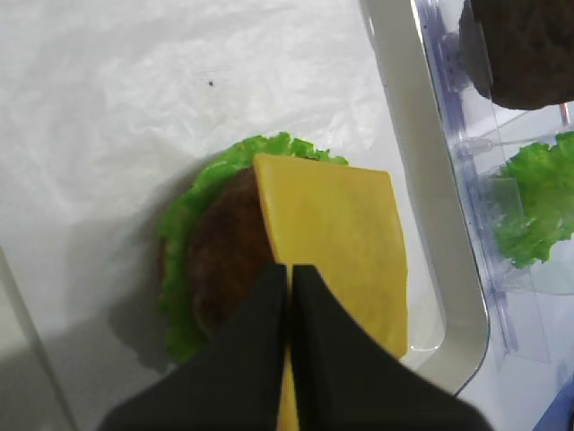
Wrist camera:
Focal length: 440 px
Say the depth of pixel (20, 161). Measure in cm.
About 15.2 cm.
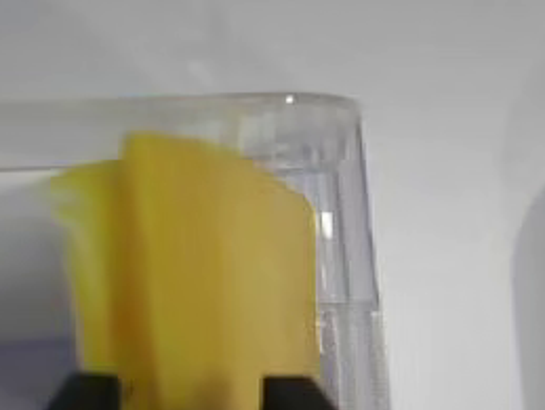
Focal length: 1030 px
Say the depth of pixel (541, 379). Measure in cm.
About 21.6 cm.
